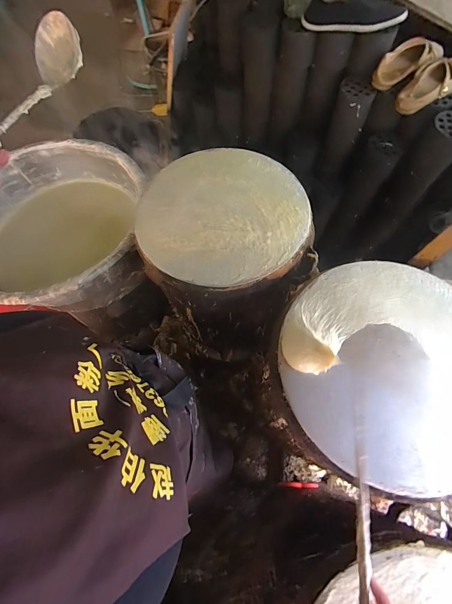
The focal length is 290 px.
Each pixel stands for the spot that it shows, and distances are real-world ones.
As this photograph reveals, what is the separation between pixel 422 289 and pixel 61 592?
2.011 feet

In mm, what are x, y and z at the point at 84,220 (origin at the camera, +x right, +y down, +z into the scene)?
(-523, -301, 1078)

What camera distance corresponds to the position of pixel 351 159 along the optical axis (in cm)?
92.5

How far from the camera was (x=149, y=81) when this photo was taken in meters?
1.973

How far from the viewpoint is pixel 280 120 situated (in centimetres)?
99.6

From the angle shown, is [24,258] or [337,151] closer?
[337,151]

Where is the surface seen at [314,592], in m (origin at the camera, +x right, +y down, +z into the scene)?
(0.117, 0.384, 0.386)

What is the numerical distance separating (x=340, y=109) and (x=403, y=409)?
0.827 metres

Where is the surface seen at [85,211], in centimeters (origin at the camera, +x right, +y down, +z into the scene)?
(-51.7, -33.0, 106.9)

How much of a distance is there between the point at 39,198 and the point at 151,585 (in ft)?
3.730

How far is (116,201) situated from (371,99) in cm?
86.8

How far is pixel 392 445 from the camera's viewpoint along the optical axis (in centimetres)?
43.3

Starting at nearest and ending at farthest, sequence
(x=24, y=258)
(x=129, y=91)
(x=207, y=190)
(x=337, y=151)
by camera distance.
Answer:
(x=207, y=190) < (x=337, y=151) < (x=24, y=258) < (x=129, y=91)

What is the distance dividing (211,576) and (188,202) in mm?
1105

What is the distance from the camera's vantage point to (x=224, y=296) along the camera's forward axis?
593 millimetres

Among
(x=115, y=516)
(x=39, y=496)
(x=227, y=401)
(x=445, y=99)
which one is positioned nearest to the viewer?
(x=39, y=496)

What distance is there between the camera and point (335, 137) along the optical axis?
91.3 centimetres

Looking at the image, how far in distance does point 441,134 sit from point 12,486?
1022mm

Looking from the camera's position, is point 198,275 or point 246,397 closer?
point 198,275

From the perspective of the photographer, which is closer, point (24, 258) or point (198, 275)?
point (198, 275)

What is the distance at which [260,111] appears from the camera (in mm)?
1003

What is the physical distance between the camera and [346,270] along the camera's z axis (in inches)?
21.60

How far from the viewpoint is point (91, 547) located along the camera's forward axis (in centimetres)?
20.8
